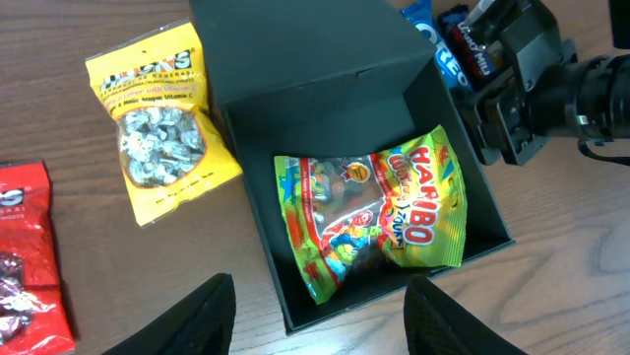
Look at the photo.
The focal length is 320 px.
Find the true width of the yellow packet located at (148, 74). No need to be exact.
I'd say 8 centimetres.
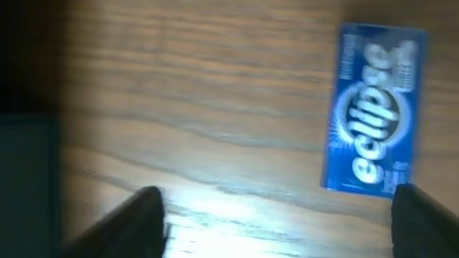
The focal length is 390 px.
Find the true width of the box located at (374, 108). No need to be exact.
I'd say 4 centimetres.
